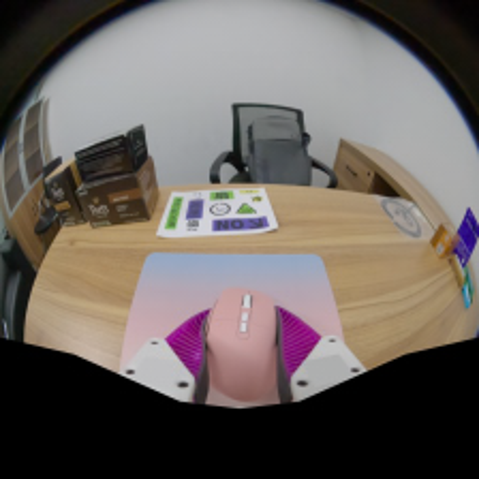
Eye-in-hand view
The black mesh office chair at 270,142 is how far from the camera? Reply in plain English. The distance between the camera and the black mesh office chair at 270,142 comes out to 86.7 cm.
